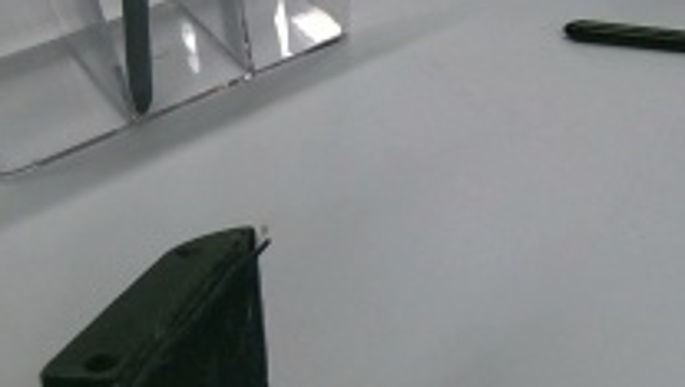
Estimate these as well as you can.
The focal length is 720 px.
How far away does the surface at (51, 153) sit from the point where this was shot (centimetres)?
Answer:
22.8 cm
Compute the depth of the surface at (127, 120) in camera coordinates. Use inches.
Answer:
9.3 in
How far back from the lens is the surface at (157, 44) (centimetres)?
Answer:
22.5 cm
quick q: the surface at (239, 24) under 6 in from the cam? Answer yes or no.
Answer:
no
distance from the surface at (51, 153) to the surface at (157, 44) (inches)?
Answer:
1.8 in
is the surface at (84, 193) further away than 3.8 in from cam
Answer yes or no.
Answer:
yes
